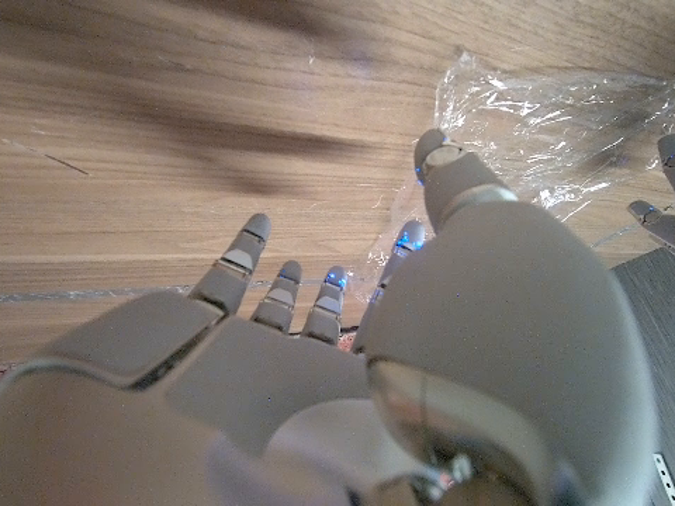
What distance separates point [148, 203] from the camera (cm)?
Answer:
22.6 centimetres
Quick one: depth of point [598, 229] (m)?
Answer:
0.431 metres
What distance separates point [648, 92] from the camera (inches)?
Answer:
8.5 inches
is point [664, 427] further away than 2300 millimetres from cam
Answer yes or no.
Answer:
no
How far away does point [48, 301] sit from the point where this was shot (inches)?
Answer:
12.9 inches
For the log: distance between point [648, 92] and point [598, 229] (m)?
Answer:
0.273 metres
